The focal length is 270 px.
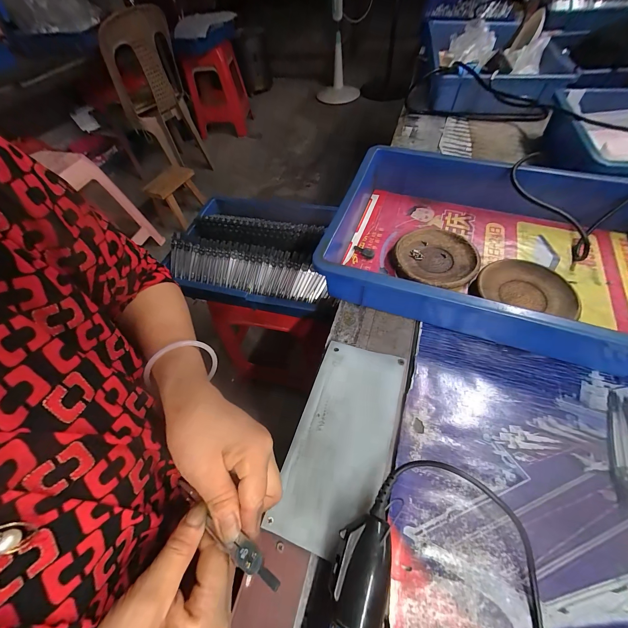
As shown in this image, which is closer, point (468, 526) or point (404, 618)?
point (404, 618)

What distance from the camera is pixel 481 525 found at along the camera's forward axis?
24.2cm

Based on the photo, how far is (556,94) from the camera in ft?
1.738

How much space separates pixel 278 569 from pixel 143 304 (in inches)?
11.09

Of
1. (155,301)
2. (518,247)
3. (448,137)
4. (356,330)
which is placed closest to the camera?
(155,301)

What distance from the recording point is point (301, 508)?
24.7cm

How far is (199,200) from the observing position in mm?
1428

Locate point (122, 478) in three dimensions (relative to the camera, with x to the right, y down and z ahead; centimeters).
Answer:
(-12.9, 11.0, 18.2)

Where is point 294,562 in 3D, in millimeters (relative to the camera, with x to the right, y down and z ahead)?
(-17, 216, 236)

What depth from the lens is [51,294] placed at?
0.179m

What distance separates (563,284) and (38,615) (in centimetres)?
55.7

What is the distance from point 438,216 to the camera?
452 millimetres

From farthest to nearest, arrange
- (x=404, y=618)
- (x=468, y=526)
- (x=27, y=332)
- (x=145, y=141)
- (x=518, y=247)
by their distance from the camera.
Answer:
(x=145, y=141) → (x=518, y=247) → (x=468, y=526) → (x=404, y=618) → (x=27, y=332)

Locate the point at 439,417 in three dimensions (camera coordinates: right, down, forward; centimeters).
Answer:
(13.5, 11.2, 29.2)

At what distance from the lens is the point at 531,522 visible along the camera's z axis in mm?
240

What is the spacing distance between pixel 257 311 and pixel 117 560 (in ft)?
1.453

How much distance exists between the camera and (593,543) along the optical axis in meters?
0.232

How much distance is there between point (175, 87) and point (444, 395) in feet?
5.958

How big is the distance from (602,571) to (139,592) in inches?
13.71

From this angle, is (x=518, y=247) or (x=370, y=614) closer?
(x=370, y=614)

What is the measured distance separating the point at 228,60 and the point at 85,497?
209.6 centimetres

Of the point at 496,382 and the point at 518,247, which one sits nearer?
the point at 496,382

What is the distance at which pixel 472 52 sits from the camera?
70.5 centimetres
